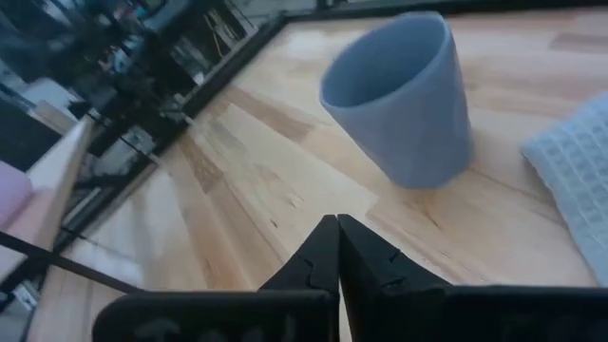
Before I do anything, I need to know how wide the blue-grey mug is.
7.5 centimetres
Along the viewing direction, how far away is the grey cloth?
16.5 centimetres
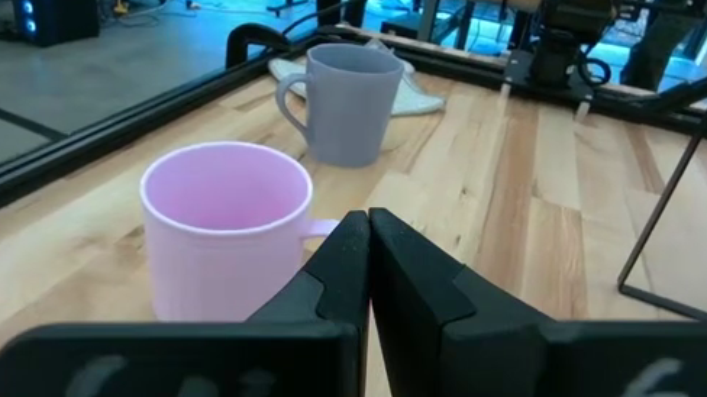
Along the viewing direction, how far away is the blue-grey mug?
40.7 centimetres
